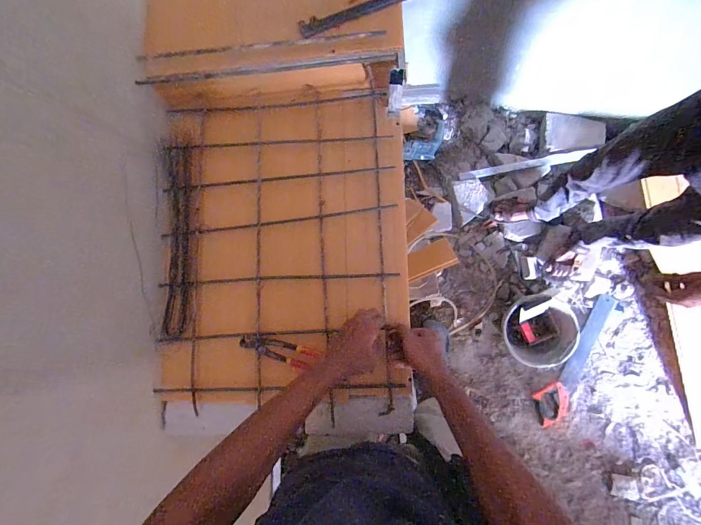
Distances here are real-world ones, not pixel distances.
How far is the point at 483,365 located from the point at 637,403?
60.9 centimetres

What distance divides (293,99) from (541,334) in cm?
116.9

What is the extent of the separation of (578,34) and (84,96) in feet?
5.094

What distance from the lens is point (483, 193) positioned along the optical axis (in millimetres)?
1429

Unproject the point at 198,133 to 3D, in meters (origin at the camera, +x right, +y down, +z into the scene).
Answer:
(-0.341, -0.289, 0.755)

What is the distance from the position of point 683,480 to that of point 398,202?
1624 mm

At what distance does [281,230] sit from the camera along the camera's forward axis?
723 millimetres

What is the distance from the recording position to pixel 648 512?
4.223 feet

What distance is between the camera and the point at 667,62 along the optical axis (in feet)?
3.555

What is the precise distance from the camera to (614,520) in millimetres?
1295

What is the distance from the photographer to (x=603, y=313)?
1.350 meters

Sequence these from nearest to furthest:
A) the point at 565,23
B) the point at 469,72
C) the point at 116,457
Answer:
1. the point at 116,457
2. the point at 565,23
3. the point at 469,72

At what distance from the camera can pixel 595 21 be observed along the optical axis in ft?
3.883

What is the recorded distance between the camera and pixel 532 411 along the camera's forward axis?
4.312 feet

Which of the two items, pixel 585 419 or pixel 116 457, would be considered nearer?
pixel 116 457

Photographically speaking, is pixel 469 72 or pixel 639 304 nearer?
pixel 639 304

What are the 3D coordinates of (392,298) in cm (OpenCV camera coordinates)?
(8.3, 7.1, 67.5)

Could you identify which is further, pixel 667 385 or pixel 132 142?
pixel 667 385

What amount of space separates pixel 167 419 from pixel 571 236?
143.7 cm

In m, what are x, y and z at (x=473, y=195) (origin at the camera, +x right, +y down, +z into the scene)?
(0.519, -0.281, 1.416)

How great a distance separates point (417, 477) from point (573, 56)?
5.095 feet

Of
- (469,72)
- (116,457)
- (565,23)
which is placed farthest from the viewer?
(469,72)

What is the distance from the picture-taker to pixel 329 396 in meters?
0.672
